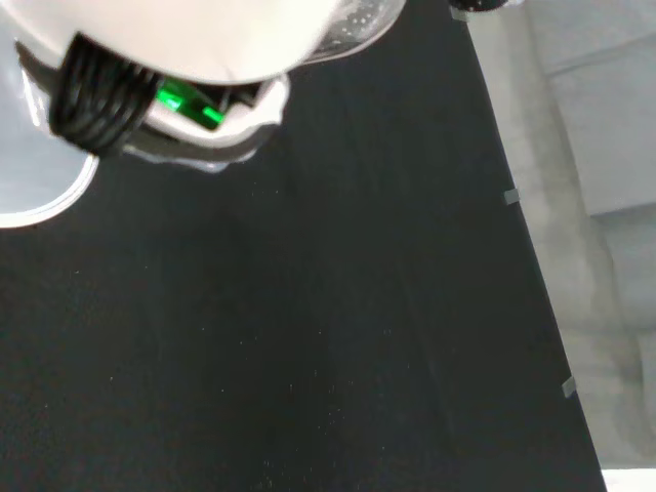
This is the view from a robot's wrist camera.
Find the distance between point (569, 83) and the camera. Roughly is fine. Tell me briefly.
Its depth is about 95 centimetres.
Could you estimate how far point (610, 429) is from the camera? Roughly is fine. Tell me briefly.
103 centimetres or so.
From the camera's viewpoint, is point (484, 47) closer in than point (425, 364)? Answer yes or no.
No.
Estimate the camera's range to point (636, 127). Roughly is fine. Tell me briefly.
About 91 centimetres.
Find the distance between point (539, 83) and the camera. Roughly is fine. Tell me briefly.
Estimated at 96 centimetres.
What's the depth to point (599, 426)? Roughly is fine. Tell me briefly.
Estimated at 103 centimetres.
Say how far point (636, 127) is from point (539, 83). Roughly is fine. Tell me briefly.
roughly 15 centimetres
